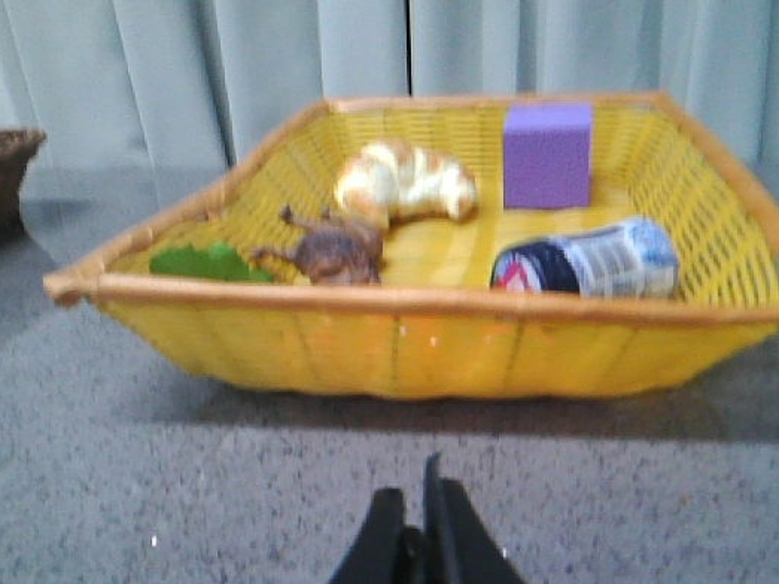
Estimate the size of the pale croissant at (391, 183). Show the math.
Actual size ≈ 9.6 cm
Opposite edges: (333, 190), (469, 174)
Size in pixels = sqrt((469 - 333)^2 + (190 - 174)^2) = 137 px
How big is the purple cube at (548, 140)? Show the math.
Actual size ≈ 7.7 cm
Opposite edges: (548, 105), (548, 207)
Size in pixels = 207 - 105 = 102 px
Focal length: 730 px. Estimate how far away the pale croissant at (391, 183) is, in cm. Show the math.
Distance from the camera = focal length * actual size / size in pixels = 730 * 9.6 / 137 = 51.2 cm
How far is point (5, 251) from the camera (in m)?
0.534
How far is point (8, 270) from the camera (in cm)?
49.8
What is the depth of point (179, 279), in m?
0.272
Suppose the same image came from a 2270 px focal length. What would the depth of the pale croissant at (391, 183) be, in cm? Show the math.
Distance from the camera = focal length * actual size / size in pixels = 2270 * 9.6 / 137 = 159.1 cm
